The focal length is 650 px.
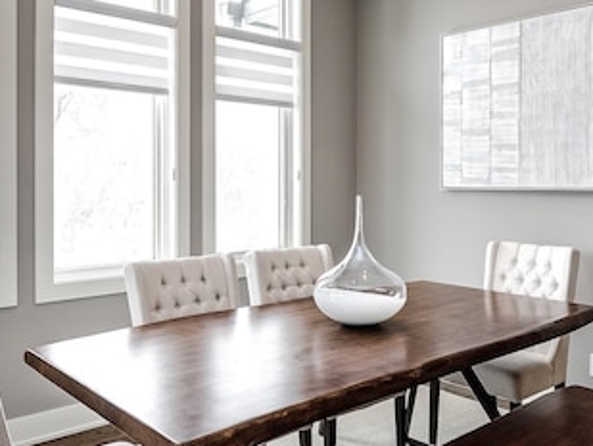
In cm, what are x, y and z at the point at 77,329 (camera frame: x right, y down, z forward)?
(-111, 55, 332)

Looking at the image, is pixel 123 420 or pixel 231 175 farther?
pixel 231 175

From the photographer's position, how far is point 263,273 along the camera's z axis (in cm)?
291

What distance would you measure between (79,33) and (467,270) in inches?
99.6

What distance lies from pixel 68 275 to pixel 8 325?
388 millimetres

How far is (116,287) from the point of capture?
11.3 feet

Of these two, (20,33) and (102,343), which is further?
(20,33)

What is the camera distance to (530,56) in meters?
3.55

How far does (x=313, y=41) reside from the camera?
4.37m

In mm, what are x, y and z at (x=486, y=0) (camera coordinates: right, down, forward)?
(1106, -1283, 3806)

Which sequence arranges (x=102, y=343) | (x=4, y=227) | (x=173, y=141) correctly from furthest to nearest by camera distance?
1. (x=173, y=141)
2. (x=4, y=227)
3. (x=102, y=343)

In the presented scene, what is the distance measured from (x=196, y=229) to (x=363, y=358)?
6.81ft

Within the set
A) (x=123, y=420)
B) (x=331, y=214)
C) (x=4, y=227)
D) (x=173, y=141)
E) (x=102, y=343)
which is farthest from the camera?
(x=331, y=214)

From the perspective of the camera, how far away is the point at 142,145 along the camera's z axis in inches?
144

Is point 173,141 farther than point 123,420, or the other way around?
point 173,141

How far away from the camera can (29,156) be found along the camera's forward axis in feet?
10.3

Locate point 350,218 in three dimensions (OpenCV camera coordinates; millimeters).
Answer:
(386, -30, 4631)

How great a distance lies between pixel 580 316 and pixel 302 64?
2.55 meters

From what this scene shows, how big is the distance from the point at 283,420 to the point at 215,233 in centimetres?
249

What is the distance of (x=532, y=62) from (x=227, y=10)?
5.92ft

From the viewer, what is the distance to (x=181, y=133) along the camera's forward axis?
12.0 feet

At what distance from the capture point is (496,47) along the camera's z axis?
3718mm

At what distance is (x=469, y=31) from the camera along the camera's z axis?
3869 millimetres
